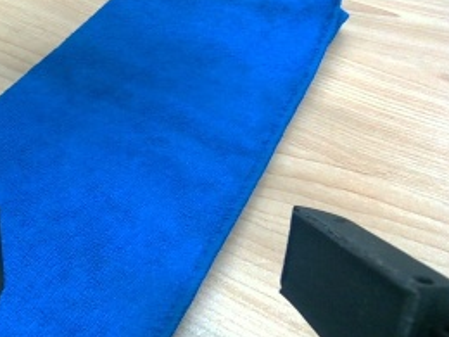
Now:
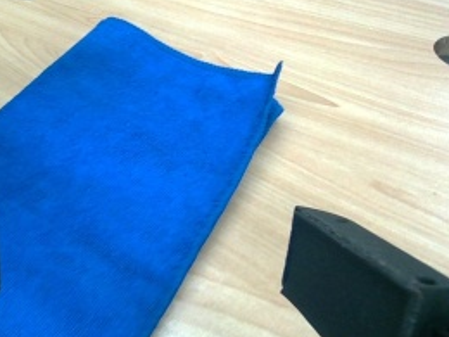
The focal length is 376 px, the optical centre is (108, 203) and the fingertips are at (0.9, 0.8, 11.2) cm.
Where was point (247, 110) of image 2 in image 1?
[314, 16]
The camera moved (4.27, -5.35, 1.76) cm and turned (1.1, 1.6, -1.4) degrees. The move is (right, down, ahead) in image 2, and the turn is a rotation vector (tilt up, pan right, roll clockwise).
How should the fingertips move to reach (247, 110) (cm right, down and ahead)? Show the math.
In image 1: (314, 16)
Lens distortion: small
Corrected for the turn = (314, 16) rotated by (-1.1, -1.6, 1.4) degrees = (303, 32)
Shift in y = 32 − 110 = -78 px
Pixels from centre = 32 − 203 = -171 px
Depth = (focal length × move down − pixels from centre × move ahead) / shift = (376 × (-5.35) − (-171) × 1.76) / (-78) = (-2011.6 − (-300.96)) / (-78) = -1710.64 / (-78) = 21.9 cm
Right of the camera = (x − centre x) × depth / focal length = (247 − 108) × 21.9 / 376 = 8.1 cm
Down from the camera = (y − centre y) × depth / focal length = (110 − 203) × 21.9 / 376 = -5.4 cm
Offset = (right, down, depth) − fingertips = (8.1, -5.4, 21.9) − (0.9, 0.8, 11.2) = (7.2, -6.2, 10.7) cm
If I closed now, would that point be between the fingertips? no
